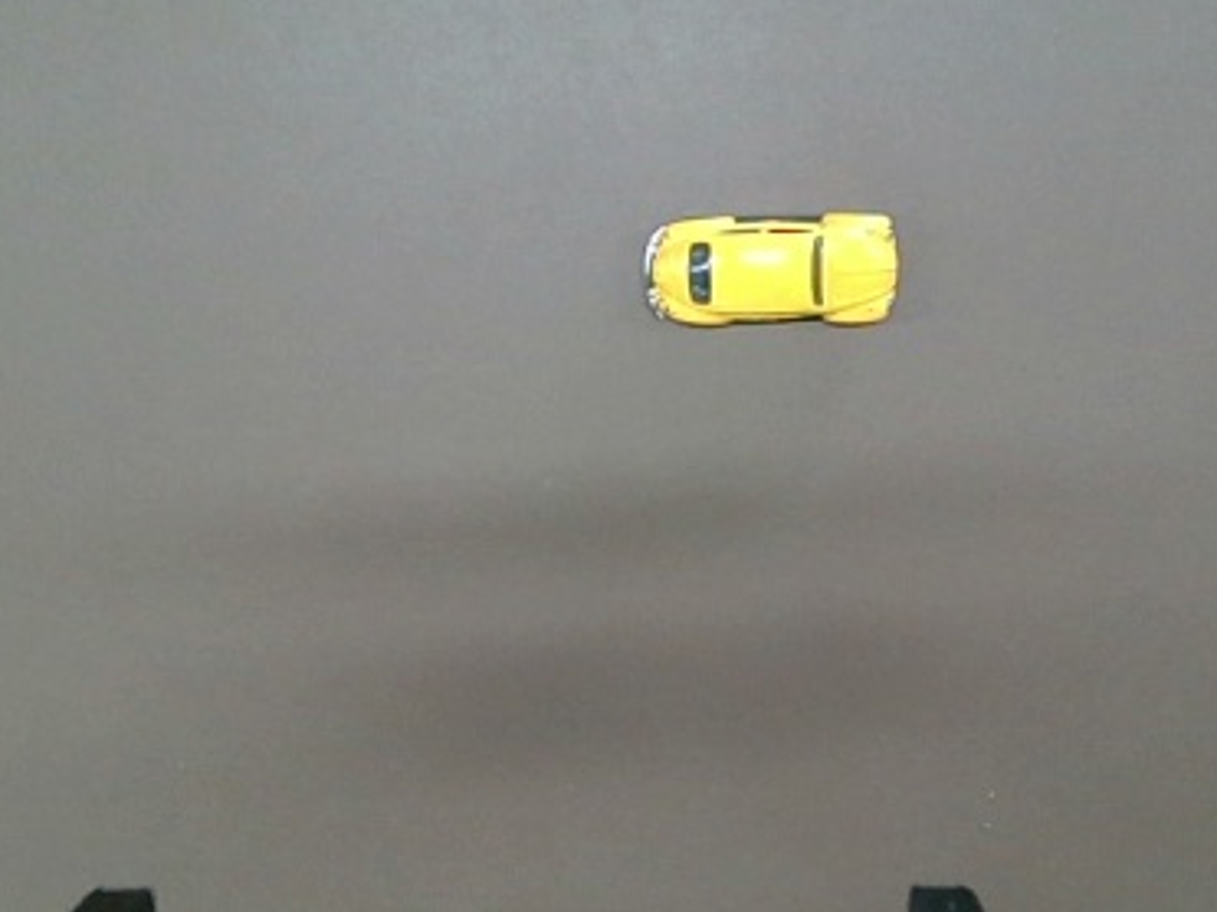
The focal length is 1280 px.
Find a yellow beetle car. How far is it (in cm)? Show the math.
Pixel: (713, 267)
Edges: (644, 273), (896, 268)
Size in the image = sqrt((896 - 644)**2 + (273 - 268)**2) = 252 px
Actual size ~ 10.9 cm
Depth = focal length * actual size / size in the image = 1280 * 10.9 / 252 = 55.4 cm
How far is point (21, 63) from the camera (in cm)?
55.7
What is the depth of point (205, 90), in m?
0.56
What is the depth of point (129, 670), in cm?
61.0
